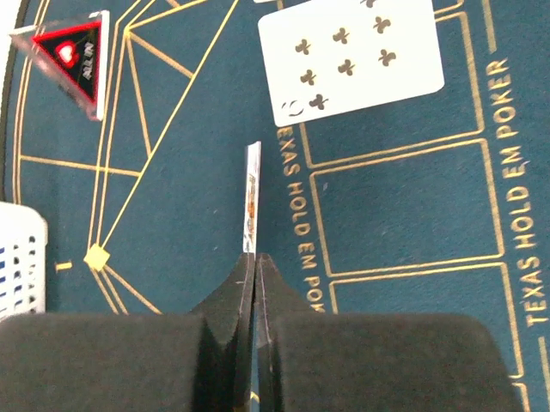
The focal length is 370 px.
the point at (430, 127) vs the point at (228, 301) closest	point at (228, 301)
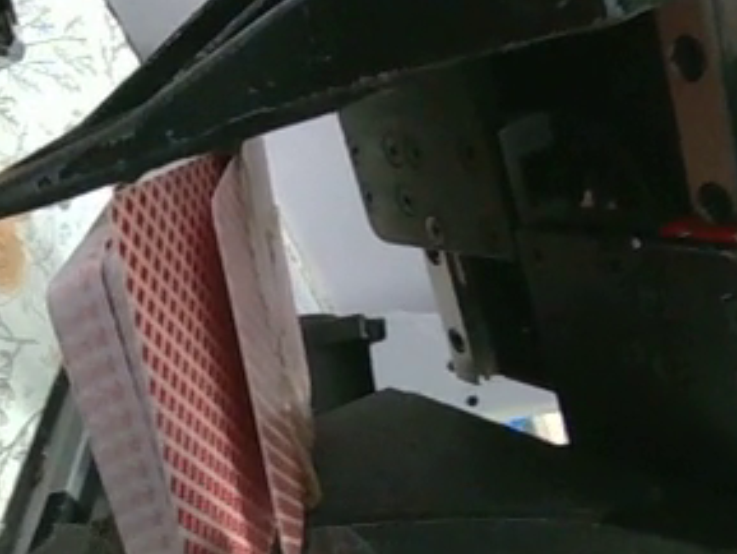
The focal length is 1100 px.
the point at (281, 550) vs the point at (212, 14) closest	point at (281, 550)
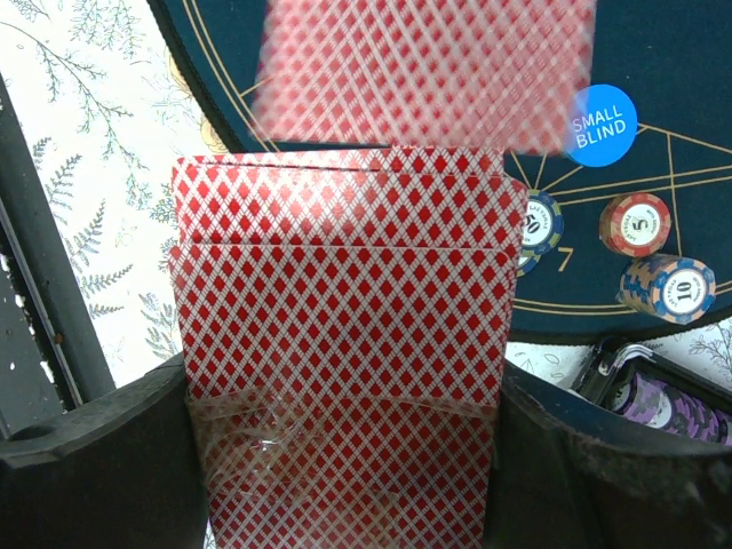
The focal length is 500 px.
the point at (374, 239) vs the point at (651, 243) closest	point at (374, 239)
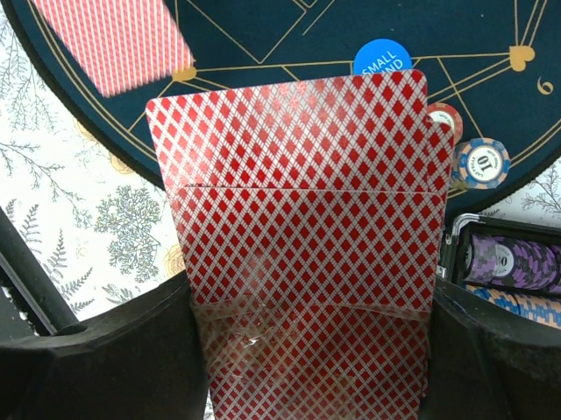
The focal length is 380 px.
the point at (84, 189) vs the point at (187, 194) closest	point at (187, 194)
